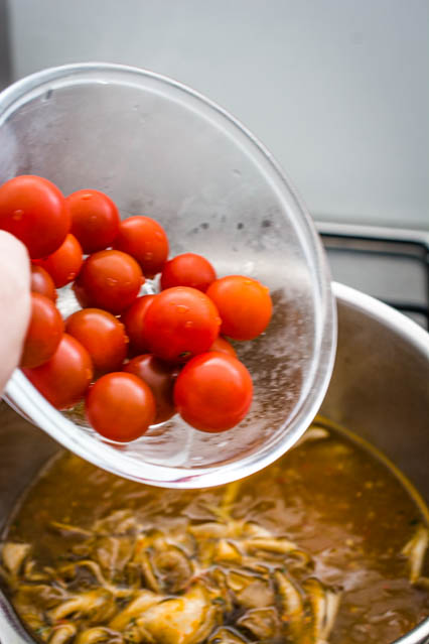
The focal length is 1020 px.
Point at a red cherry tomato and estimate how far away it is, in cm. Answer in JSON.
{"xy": [213, 392], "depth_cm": 33.7}
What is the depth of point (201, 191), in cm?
40.9
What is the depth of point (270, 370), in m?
0.39
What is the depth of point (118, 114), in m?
0.39
